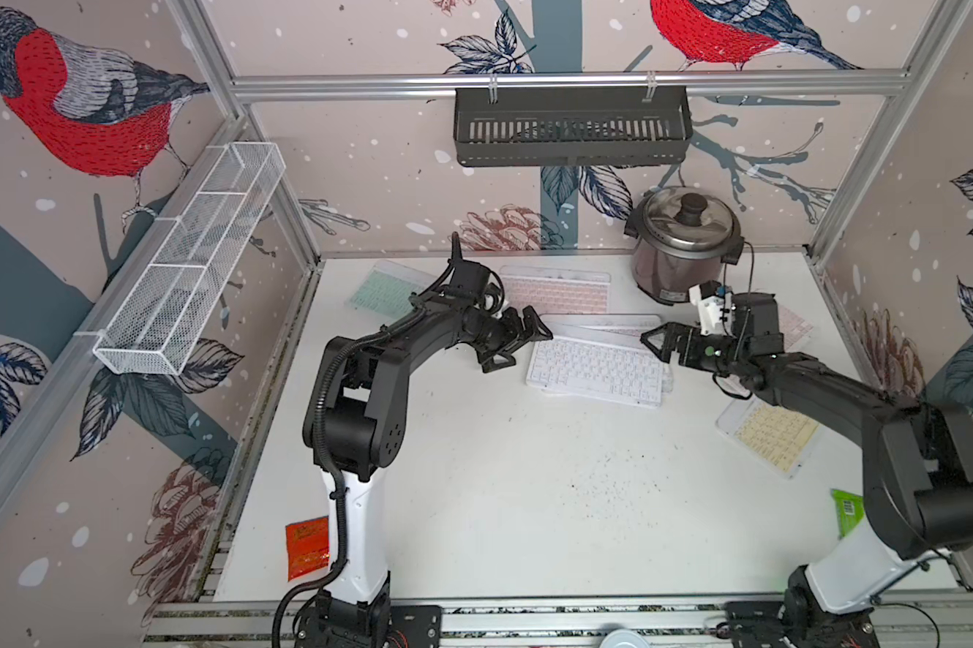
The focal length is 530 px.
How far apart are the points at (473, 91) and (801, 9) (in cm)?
56.0
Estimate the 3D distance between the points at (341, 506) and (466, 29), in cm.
76.1
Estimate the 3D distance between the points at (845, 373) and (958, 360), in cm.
21.1
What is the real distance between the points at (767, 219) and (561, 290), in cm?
50.3
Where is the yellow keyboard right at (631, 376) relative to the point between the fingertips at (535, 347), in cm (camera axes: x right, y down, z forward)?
18.2, 5.5, 1.0
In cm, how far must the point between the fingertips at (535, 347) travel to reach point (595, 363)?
12.0
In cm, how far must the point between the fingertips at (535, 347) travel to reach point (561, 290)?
20.3
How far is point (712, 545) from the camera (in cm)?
82.5
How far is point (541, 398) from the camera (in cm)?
100.3
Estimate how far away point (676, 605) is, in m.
0.785
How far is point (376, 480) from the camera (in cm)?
57.8
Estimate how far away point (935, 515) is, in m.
0.466
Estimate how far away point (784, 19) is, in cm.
89.0
